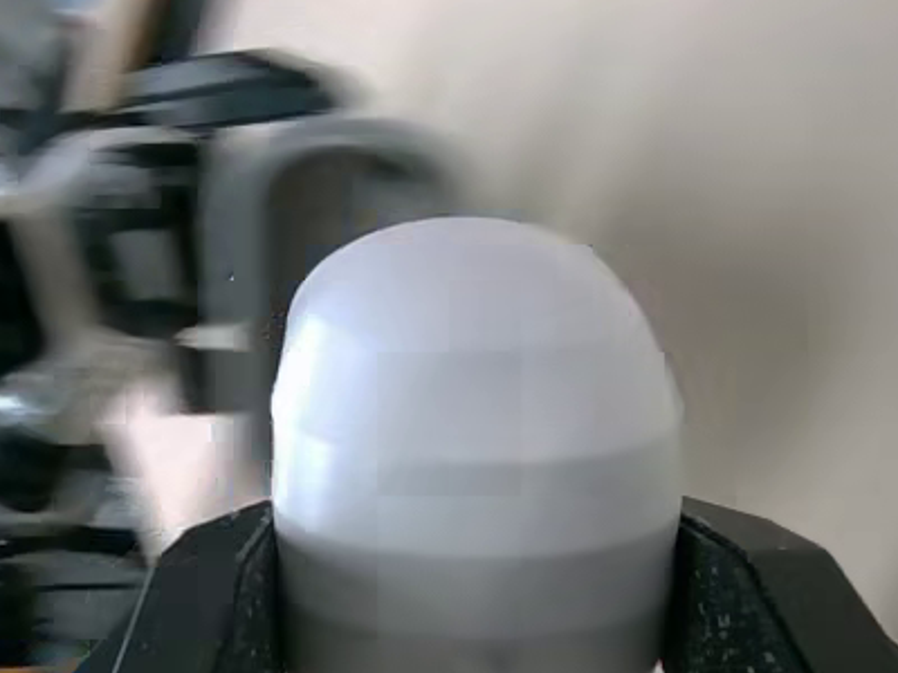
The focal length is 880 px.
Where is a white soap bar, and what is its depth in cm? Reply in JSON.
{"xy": [468, 461], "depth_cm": 7.8}
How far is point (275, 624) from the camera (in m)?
0.087
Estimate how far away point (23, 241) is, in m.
0.191
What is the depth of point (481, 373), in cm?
8.0
